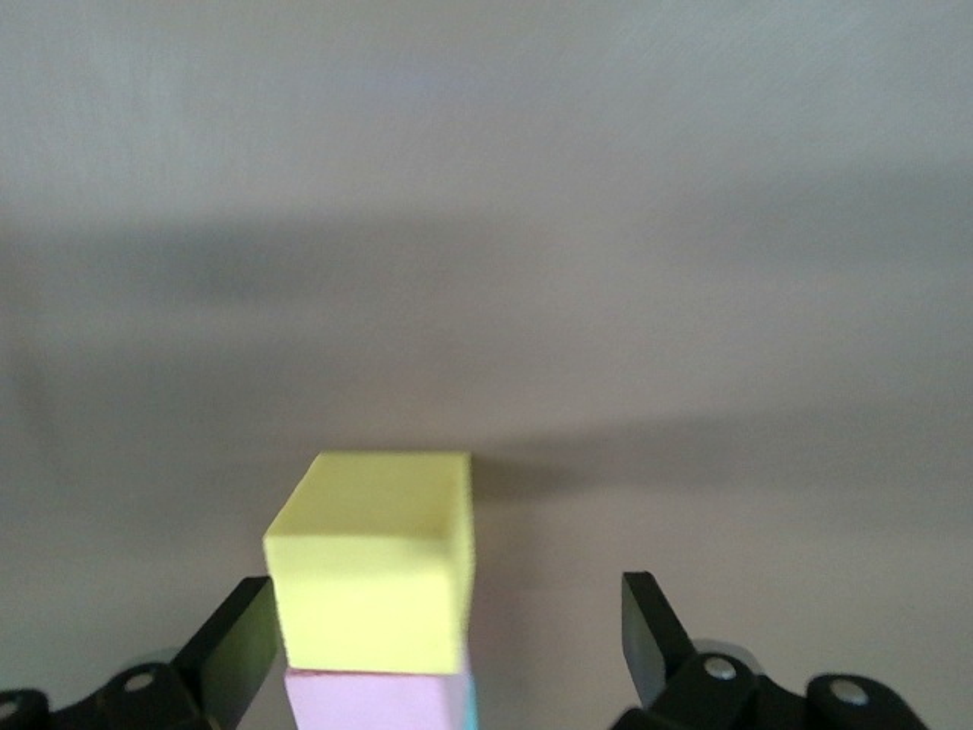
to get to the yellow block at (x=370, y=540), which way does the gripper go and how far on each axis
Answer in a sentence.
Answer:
The fingertips need to go 27 millimeters to the left, 2 millimeters up and 23 millimeters forward.
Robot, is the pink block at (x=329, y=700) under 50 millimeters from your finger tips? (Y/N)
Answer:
N
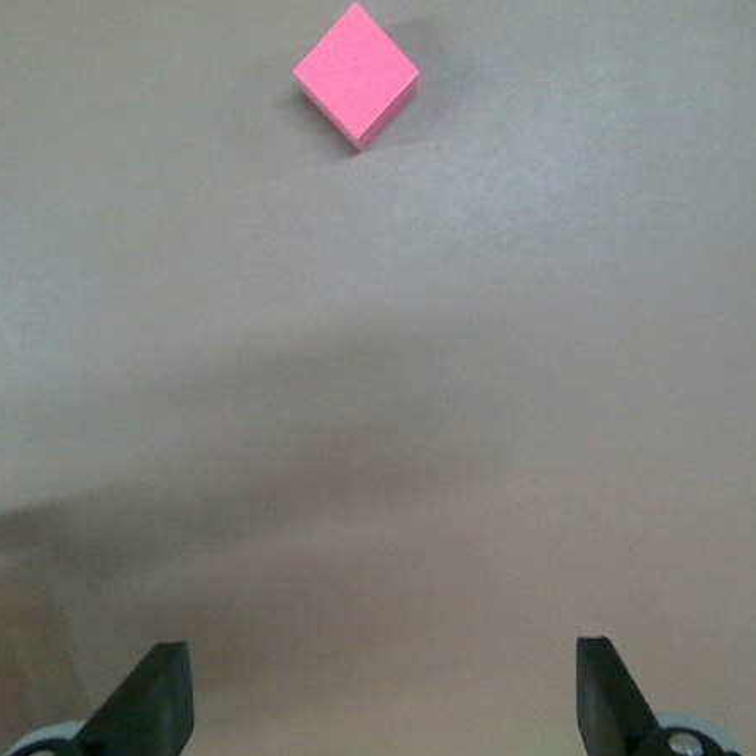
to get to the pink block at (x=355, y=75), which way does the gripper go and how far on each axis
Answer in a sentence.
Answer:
The fingertips need to go 35 millimeters to the left, 244 millimeters up and 289 millimeters forward.
